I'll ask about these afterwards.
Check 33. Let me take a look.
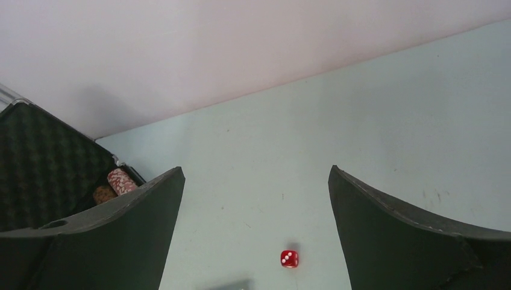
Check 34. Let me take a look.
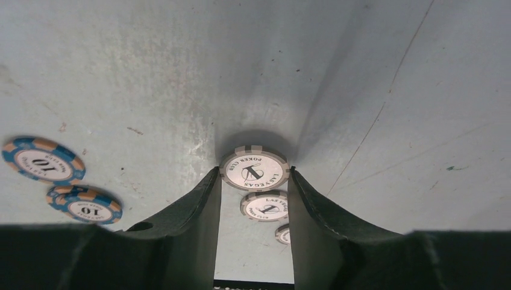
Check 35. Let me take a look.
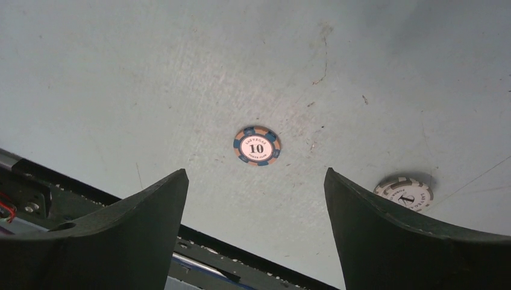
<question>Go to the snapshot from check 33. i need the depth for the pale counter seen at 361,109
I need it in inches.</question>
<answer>15.7 inches</answer>
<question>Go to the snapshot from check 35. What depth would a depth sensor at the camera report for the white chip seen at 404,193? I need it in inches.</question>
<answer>8.6 inches</answer>
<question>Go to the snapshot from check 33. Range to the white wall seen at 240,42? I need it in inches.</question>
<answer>18.0 inches</answer>
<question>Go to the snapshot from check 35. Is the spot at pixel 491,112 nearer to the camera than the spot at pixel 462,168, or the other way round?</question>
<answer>The spot at pixel 491,112</answer>
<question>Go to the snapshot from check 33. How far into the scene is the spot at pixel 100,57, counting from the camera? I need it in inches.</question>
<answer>20.9 inches</answer>
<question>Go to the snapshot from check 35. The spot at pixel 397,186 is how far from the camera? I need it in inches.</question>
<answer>8.4 inches</answer>
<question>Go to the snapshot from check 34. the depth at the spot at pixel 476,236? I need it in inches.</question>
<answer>1.3 inches</answer>
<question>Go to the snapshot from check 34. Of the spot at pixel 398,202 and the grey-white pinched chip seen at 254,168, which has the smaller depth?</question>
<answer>The grey-white pinched chip seen at 254,168</answer>
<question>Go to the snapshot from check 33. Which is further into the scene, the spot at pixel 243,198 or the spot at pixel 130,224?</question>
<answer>The spot at pixel 243,198</answer>
